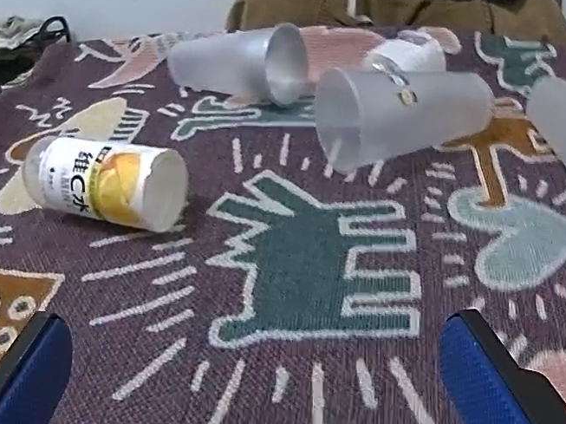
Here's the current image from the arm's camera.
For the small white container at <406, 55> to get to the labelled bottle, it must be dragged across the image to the left.
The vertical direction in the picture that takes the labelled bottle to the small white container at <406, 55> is up.
